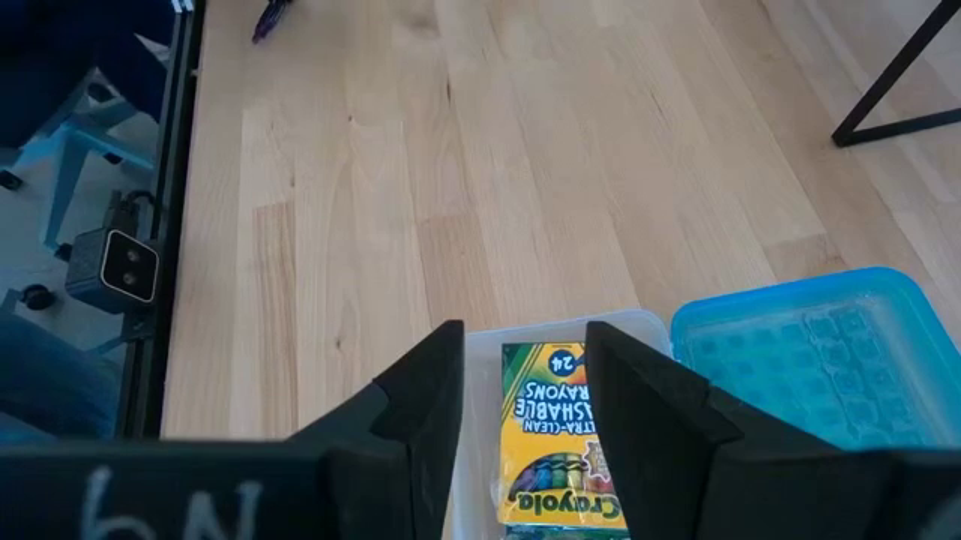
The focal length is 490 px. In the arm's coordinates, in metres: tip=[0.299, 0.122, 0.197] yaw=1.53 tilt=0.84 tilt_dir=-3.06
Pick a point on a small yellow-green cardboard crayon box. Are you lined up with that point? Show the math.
Small yellow-green cardboard crayon box: pixel (554, 435)
Where the gripper would land if lowered vertically: (537, 449)
Gap right in the image ≈ 0.009 m
Gap up in the image ≈ 0.006 m
Image right, in the arm's axes = (cos(yaw), sin(yaw)) = (cos(1.53), sin(1.53)) = (0.041, 0.999)
Image up, in the arm's axes = (-sin(yaw), cos(yaw)) = (-0.999, 0.041)
Move = gap right × image right + gap up × image up = 0.009 × (0.041, 0.999) + 0.006 × (-0.999, 0.041) = (-0.006, 0.009) m
New position = tip + move = (0.299, 0.122) + (-0.006, 0.009) = (0.293, 0.131) m
Distance to move = √((-0.006)² + 0.009²) = 0.011 m
Lined up (within 0.02 m)? 0.011 < 0.02, so yes
